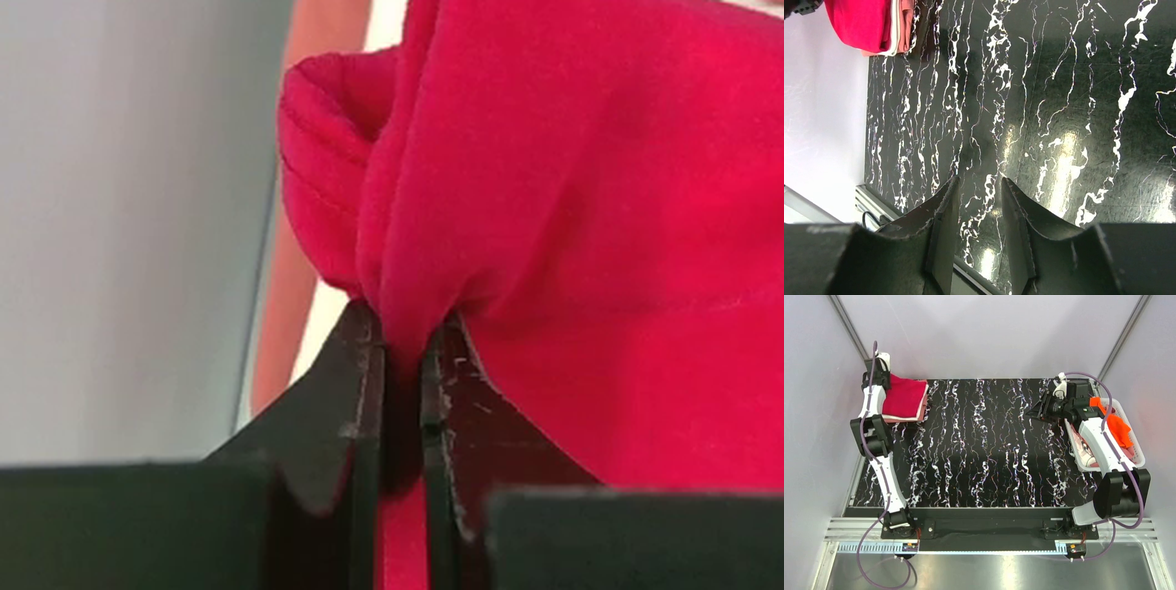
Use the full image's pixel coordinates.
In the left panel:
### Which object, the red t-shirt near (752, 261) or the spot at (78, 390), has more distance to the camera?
the spot at (78, 390)

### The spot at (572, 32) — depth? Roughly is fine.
14 centimeters

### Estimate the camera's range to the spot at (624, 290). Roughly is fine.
16 centimeters

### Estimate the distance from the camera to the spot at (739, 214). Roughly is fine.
16 centimeters

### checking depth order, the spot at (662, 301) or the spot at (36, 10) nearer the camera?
the spot at (662, 301)

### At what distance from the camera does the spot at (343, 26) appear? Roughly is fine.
25 centimeters

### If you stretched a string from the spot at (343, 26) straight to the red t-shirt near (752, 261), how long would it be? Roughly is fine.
14 centimeters

